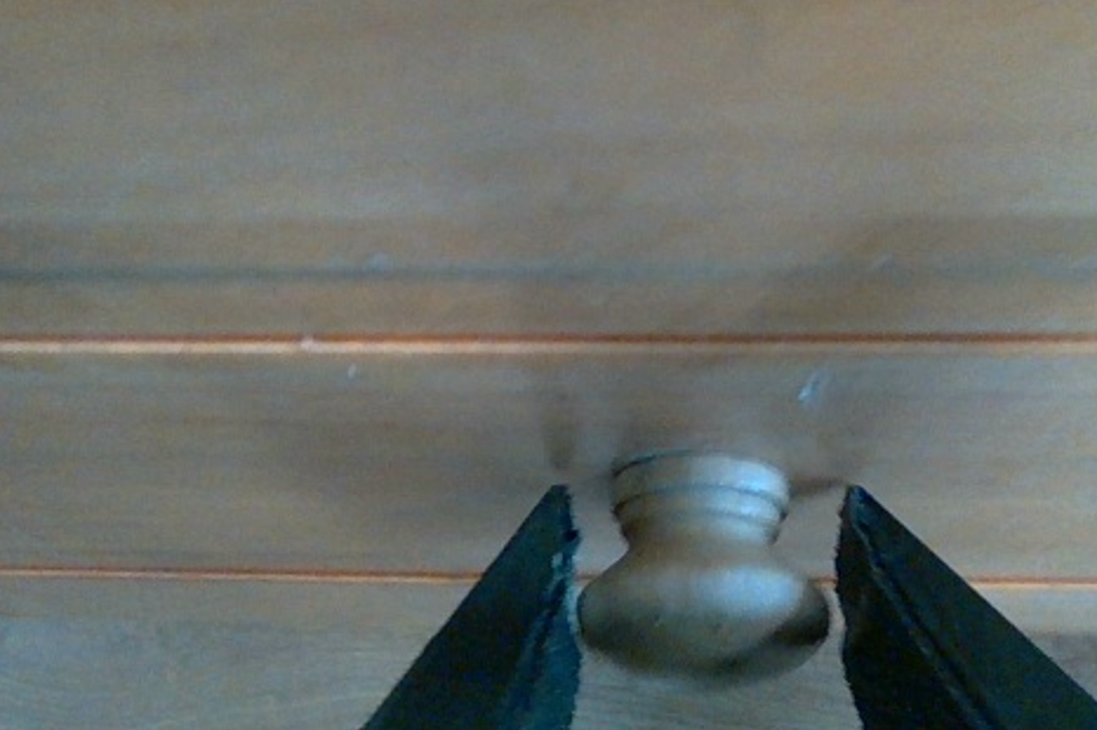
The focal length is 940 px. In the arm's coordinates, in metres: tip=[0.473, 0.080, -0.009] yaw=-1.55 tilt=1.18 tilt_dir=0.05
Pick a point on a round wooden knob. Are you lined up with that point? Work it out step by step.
Round wooden knob: at (705, 587)
Where the gripper would land if lowered straight down: (684, 509)
Gap right in the picture: about 0.001 m
Gap up in the picture: about -0.013 m
Picture right, in the arm's axes = (cos(yaw), sin(yaw)) = (cos(-1.55), sin(-1.55)) = (0.021, -1.000)
Picture up, in the arm's axes = (-sin(yaw), cos(yaw)) = (1.000, 0.021)
Move = gap right * picture right + gap up * picture up = 0.001 * (0.021, -1.000) + (-0.013) * (1.000, 0.021) = (-0.013, -0.001) m
New position = tip + move = (0.473, 0.080) + (-0.013, -0.001) = (0.460, 0.079) m
Length of the move = sqrt((-0.013)^2 + (-0.001)^2) = 0.013 m
Lined up (within 0.02 m)? 0.013 < 0.02, so yes
